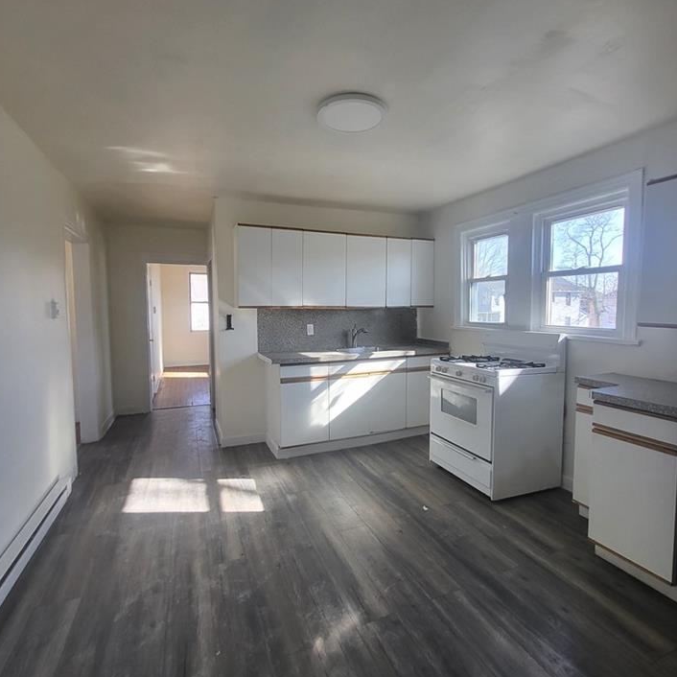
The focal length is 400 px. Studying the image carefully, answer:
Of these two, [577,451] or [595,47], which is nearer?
[595,47]

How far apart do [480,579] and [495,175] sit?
291 cm

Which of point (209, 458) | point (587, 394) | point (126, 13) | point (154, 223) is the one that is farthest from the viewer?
point (154, 223)

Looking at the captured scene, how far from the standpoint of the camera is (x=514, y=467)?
2823 millimetres

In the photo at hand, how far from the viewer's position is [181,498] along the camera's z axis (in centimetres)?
291

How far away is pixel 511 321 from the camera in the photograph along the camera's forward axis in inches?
137

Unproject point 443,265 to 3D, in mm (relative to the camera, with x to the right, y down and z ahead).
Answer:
(1142, -795, 4332)

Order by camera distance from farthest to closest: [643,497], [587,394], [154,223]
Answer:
[154,223]
[587,394]
[643,497]

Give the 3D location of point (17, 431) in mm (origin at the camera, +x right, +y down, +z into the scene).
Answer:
(-1751, 512, 2179)

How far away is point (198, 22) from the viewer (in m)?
1.49

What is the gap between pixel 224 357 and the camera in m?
3.92

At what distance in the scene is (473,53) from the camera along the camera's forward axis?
1668 millimetres

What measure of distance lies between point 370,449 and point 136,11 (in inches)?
136

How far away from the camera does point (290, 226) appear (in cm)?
412

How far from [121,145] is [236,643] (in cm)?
288

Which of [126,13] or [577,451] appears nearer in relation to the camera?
[126,13]

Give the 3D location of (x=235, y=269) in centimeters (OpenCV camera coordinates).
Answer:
(-97, -65, 378)

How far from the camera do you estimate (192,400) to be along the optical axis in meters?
6.00

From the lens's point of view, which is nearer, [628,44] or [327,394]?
[628,44]

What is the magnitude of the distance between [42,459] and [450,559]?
2551 millimetres

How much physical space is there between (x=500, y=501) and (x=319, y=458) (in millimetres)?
1558

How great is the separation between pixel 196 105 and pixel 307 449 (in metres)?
2.81

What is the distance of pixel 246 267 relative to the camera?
3.68 meters
